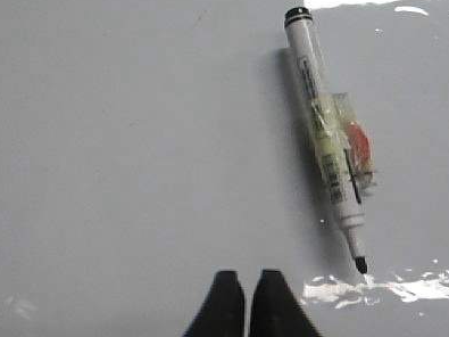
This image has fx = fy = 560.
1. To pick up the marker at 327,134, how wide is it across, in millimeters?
About 16 mm.
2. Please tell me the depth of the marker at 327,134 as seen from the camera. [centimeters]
Somewhere near 27.8 cm.
